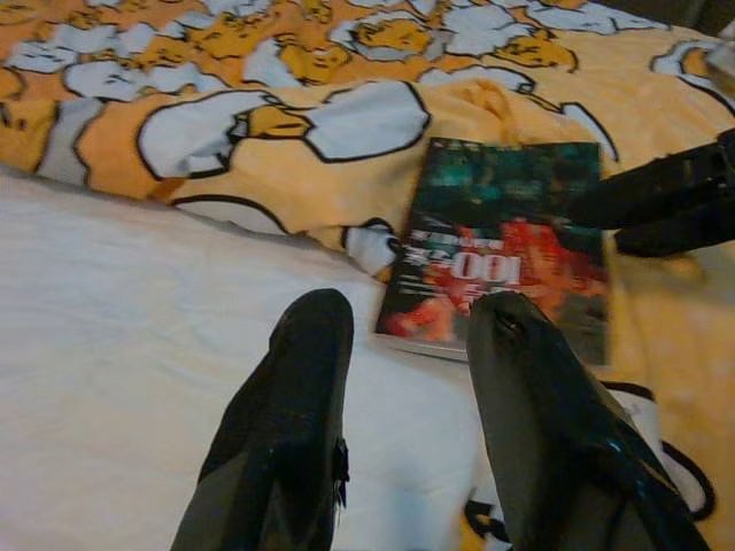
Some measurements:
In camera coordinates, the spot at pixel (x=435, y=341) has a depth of 29.0 centimetres.
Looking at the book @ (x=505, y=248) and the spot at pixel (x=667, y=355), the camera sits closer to the spot at pixel (x=667, y=355).
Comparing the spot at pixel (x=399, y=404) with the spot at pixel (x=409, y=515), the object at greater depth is the spot at pixel (x=399, y=404).
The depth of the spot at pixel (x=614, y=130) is 47.6 centimetres.
